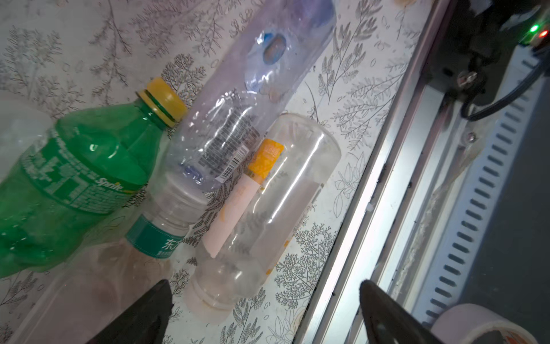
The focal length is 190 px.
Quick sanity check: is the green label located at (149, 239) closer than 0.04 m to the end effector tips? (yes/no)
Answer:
No.
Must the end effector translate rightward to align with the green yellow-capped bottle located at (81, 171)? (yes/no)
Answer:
No.
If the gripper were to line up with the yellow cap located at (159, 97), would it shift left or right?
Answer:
Left.
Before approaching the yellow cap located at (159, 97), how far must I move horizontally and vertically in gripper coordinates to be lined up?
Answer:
7.4 cm left; 7.6 cm up.
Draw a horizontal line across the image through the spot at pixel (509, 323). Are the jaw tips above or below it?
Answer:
Above.
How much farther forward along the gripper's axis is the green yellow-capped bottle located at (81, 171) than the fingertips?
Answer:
4.8 cm.
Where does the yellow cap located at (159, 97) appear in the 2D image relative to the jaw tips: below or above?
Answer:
Above.
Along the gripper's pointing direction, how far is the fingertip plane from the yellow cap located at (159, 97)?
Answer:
8.6 cm.
